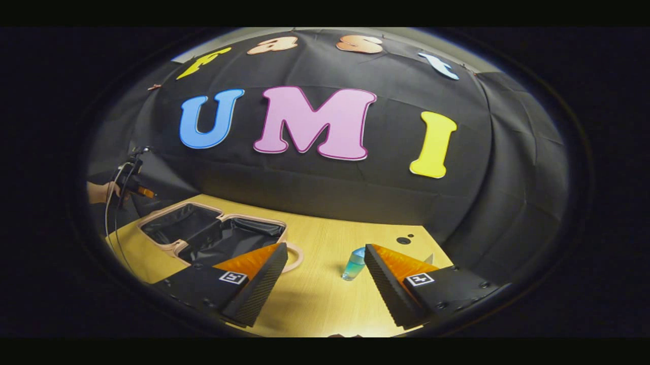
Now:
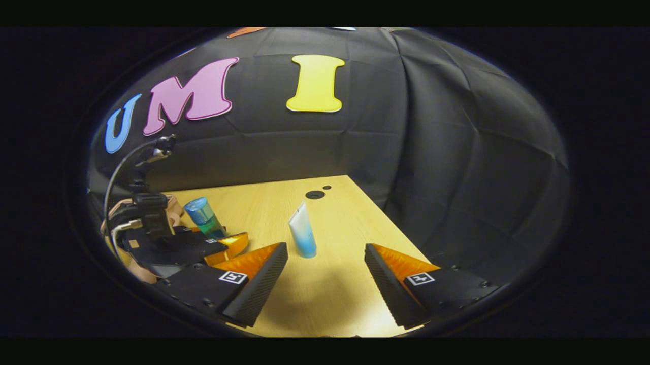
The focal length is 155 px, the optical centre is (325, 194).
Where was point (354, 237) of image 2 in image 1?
hidden
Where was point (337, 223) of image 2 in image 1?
hidden
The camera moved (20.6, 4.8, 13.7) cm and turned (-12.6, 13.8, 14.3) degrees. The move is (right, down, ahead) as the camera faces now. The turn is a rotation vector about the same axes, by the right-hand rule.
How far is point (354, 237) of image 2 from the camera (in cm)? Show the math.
Same point in image 1: hidden, so can't triangulate
Depth by eye ≈ 26.4 cm
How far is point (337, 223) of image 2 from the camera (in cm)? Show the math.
Same point in image 1: hidden, so can't triangulate
Depth by eye ≈ 30.4 cm
